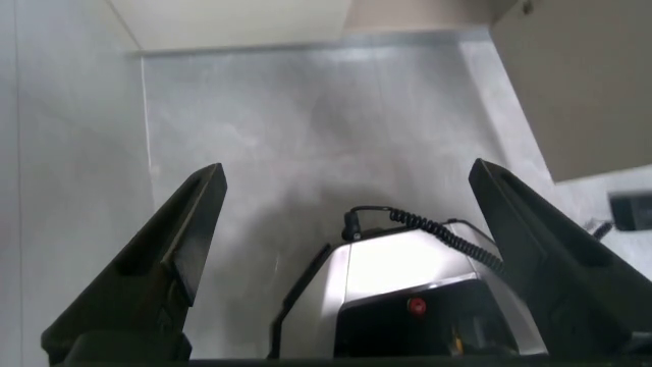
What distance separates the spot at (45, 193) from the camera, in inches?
Maybe 14.7 inches.
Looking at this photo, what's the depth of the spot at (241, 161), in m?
The camera is 0.738 metres from the spot at (241, 161).
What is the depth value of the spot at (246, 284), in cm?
I'd estimate 73.4 centimetres.
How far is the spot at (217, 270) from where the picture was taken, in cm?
Estimated at 72.4 centimetres.
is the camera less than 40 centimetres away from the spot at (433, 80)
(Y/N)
N
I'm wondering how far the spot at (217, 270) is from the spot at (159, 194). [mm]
Straight line: 205 millimetres.
